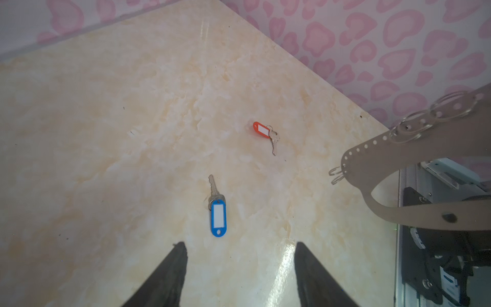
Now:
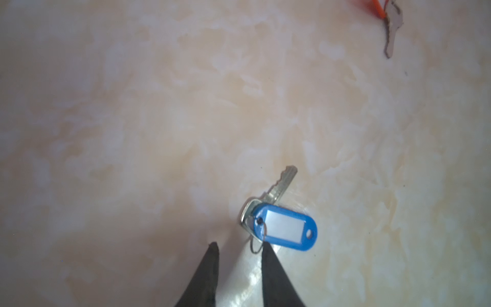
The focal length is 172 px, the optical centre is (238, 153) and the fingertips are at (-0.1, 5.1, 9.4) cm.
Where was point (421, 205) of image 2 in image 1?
[304, 225]
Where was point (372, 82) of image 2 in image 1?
[268, 168]
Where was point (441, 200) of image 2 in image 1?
[316, 221]
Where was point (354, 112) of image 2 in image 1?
[261, 184]
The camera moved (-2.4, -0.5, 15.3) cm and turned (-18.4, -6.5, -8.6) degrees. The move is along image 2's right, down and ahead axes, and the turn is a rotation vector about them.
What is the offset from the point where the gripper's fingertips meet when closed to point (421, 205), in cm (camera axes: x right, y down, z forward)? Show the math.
Same point in image 1: (304, 225)
Lens distortion: small
With the camera's turn undone = (304, 225) rotated by (18.4, 6.5, 8.6) degrees = (313, 178)
Disparity in x = 313 - 421 = -108 px
Pixels from centre = 313 - 238 = 75 px
Depth = (focal length * move right - pixels from centre * move ahead) / disparity = (172 * (-2.4) - 75 * 15.3) / (-108) = (-412.8 - 1147.5) / (-108) = -1560.3 / (-108) = 14.4 cm
Right of the camera ~ 15.3 cm
Down from the camera ~ 4.1 cm
Offset = (right, down, depth) - fingertips = (15.3, 4.1, 14.4) - (-0.1, 5.1, 9.4) = (15.4, -1.0, 5.0) cm
Is that point where the fingertips would close? no
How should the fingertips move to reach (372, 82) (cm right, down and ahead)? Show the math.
Same point in image 1: (268, 168)
Lens distortion: small
With the camera's turn undone = (268, 168) rotated by (18.4, 6.5, 8.6) degrees = (291, 118)
Disparity in x = 291 - 372 = -81 px
Pixels from centre = 291 - 238 = 53 px
Depth = (focal length * move right - pixels from centre * move ahead) / disparity = (172 * (-2.4) - 53 * 15.3) / (-81) = (-412.8 - 810.9) / (-81) = -1223.7 / (-81) = 15.1 cm
Right of the camera ~ 11.8 cm
Down from the camera ~ -5.9 cm
Offset = (right, down, depth) - fingertips = (11.8, -5.9, 15.1) - (-0.1, 5.1, 9.4) = (11.9, -11.0, 5.7) cm
Is that point where the fingertips would close? no
